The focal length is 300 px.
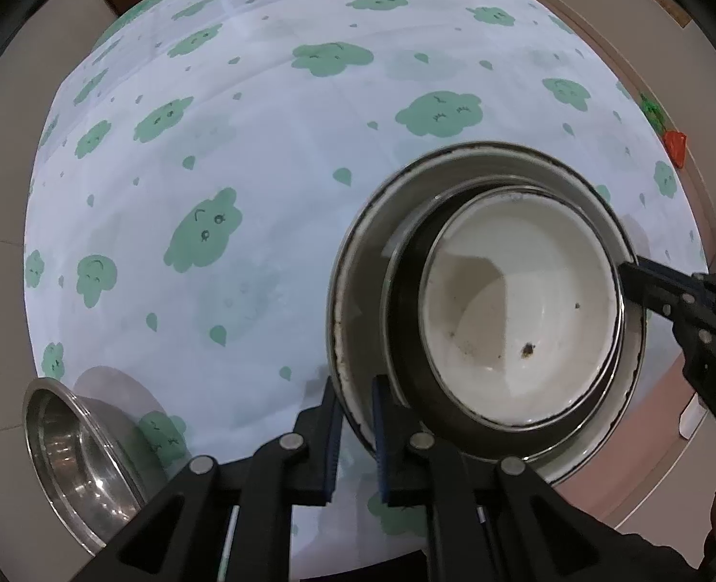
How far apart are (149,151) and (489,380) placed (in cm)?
30.3

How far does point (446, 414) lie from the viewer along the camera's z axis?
11.1cm

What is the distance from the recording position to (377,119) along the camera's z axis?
7.10 inches

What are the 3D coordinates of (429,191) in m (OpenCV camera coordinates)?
(0.030, -0.042, 0.116)

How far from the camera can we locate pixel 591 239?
0.109m

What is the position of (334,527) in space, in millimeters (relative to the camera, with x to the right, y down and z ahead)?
(-16, 155, 148)

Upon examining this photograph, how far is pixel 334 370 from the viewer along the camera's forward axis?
10.5cm

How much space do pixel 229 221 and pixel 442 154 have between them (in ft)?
0.446

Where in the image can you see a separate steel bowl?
(80, 458)

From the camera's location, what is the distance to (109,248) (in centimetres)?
17.8

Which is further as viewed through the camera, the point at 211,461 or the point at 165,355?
the point at 165,355

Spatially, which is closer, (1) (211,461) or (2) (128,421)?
(1) (211,461)

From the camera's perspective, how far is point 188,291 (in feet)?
0.566

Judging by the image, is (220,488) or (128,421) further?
(128,421)

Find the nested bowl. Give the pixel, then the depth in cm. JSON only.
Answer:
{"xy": [517, 313], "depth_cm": 15.1}

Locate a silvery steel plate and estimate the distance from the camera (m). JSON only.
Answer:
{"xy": [363, 270], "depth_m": 0.113}

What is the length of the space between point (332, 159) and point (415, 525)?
0.246 m

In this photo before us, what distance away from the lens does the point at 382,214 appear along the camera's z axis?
0.367 feet

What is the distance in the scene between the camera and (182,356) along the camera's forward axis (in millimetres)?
169

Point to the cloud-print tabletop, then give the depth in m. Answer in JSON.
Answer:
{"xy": [272, 174], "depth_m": 0.178}
